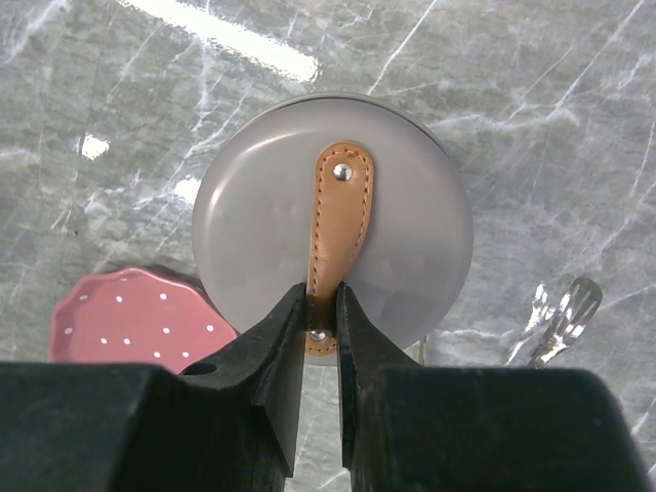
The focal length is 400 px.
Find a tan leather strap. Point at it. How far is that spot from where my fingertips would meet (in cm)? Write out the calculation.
Where the fingertips would meet: pixel (321, 293), depth ≈ 14.9 cm
Tan leather strap: pixel (342, 200), depth ≈ 13.2 cm
Forward = object depth - fingertip depth = 13.2 - 14.9 = -1.7 cm
Right of the fingertips ≈ 0.8 cm
Down from the fingertips ≈ -3.3 cm
Distance = √(forward² + right² + down²) = √((-1.7)² + 0.8² + (-3.3)²) = 3.8 cm
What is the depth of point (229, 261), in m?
0.15
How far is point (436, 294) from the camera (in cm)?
15.0
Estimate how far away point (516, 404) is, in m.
0.03
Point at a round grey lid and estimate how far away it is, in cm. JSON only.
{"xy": [253, 200], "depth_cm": 14.1}
